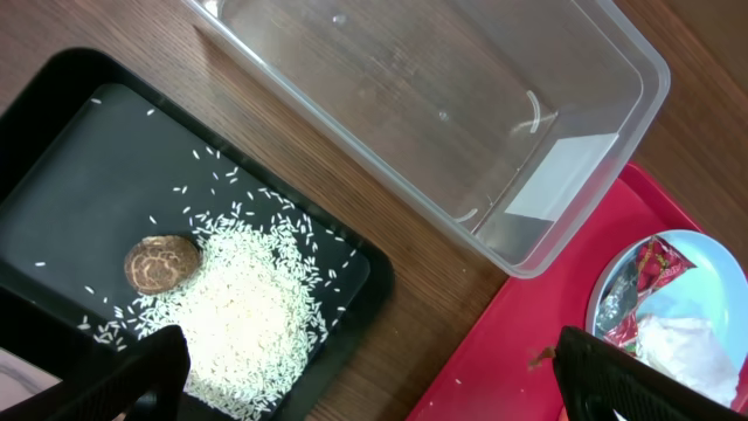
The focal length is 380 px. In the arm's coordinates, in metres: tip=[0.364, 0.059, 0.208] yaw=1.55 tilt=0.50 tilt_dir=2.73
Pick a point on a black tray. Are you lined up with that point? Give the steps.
Black tray: pixel (97, 158)
Going straight down, the gripper lands at: (318, 253)
Offset right in the picture ≈ -0.163 m
Offset up in the picture ≈ 0.072 m
Picture right, in the arm's axes = (cos(yaw), sin(yaw)) = (cos(1.55), sin(1.55)) = (0.021, 1.000)
Picture up, in the arm's axes = (-sin(yaw), cos(yaw)) = (-1.000, 0.021)
Move = offset right × picture right + offset up × picture up = -0.163 × (0.021, 1.000) + 0.072 × (-1.000, 0.021) = (-0.075, -0.161) m
Target = tip + move = (0.364, 0.059) + (-0.075, -0.161) = (0.289, -0.102) m
Distance to move = √((-0.075)² + (-0.161)²) = 0.178 m
Lined up (within 0.02 m)? 0.178 ≥ 0.02, so no
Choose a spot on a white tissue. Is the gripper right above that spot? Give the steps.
White tissue: pixel (679, 349)
Going straight down, the gripper lands at: (318, 253)
Offset right in the picture ≈ 0.316 m
Offset up in the picture ≈ -0.084 m
Picture right, in the arm's axes = (cos(yaw), sin(yaw)) = (cos(1.55), sin(1.55)) = (0.021, 1.000)
Picture up, in the arm's axes = (-sin(yaw), cos(yaw)) = (-1.000, 0.021)
Move = offset right × picture right + offset up × picture up = 0.316 × (0.021, 1.000) + (-0.084) × (-1.000, 0.021) = (0.091, 0.314) m
Target = tip + move = (0.364, 0.059) + (0.091, 0.314) = (0.455, 0.373) m
Distance to move = √(0.091² + 0.314²) = 0.327 m
Lined up (within 0.02 m)? 0.327 ≥ 0.02, so no
